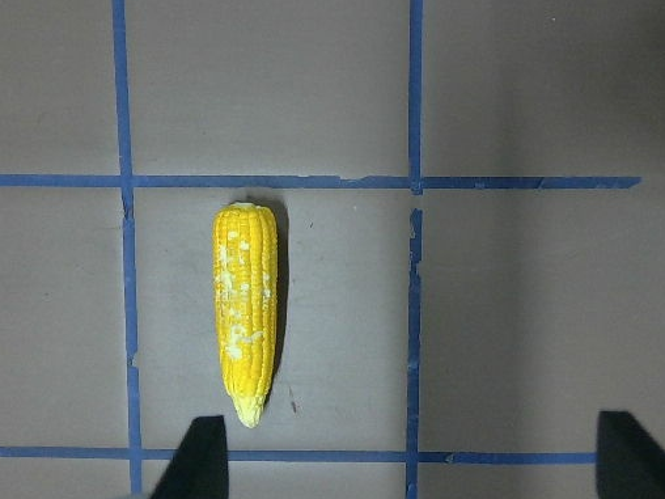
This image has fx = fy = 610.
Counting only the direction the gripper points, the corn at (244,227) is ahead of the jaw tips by 30.8 cm.
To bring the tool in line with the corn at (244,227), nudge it left.
